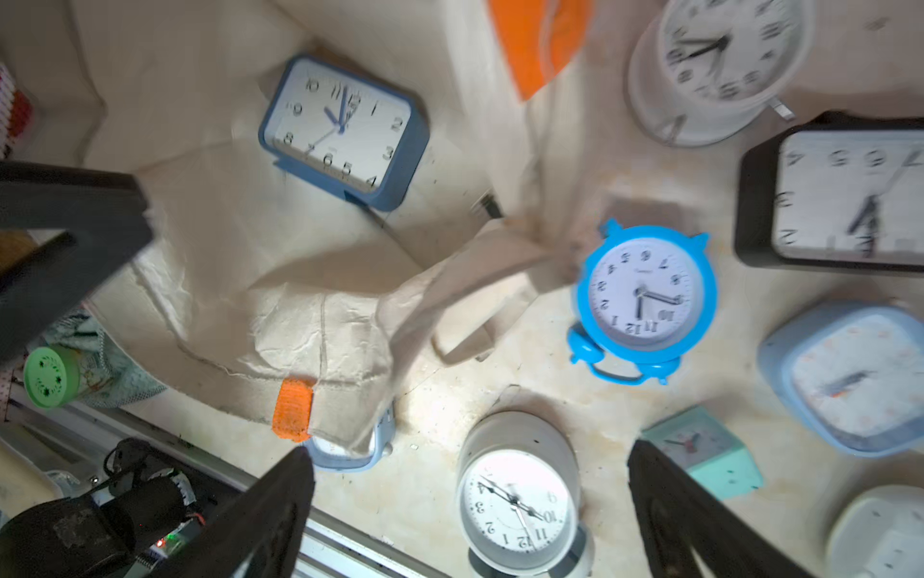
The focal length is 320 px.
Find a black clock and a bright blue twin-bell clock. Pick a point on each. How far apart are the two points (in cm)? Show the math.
Black clock: at (840, 195), depth ≈ 23.9 cm
Bright blue twin-bell clock: at (645, 295), depth ≈ 26.7 cm
Gap in the image plane ≈ 14.7 cm
Depth gap = 26.7 - 23.9 = 2.8 cm
Total distance = √(gap in the image plane² + depth gap²) = √(14.7² + 2.8²) = 15.0 cm
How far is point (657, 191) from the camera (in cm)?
29.2
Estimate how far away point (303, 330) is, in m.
0.22
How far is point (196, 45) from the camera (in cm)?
22.8
